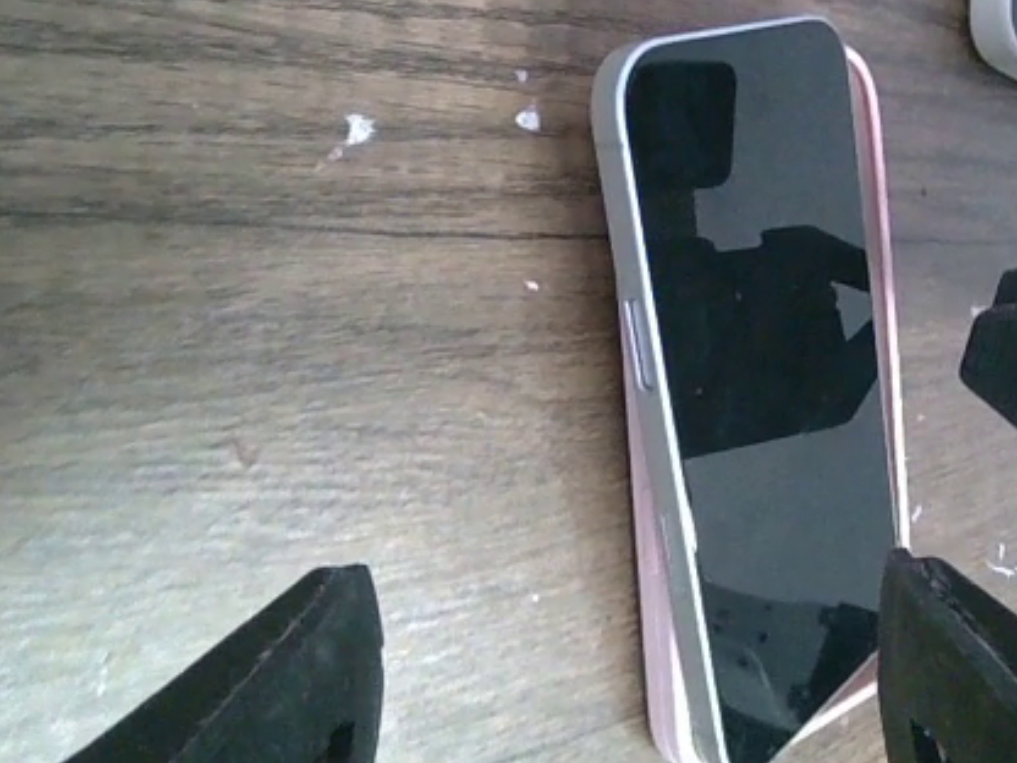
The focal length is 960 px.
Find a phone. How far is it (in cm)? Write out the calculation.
Pixel: (741, 162)
Edges: (727, 29), (794, 740)
Span in pixels = sqrt((794 - 727)^2 + (740 - 29)^2) = 714 px
Actual span: about 14.6 cm
Distance from the camera = focal length * actual span / span in pixels = 960 * 14.6 / 714 = 19.6 cm
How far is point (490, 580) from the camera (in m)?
0.17
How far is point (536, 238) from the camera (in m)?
0.18
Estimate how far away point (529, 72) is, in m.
0.17
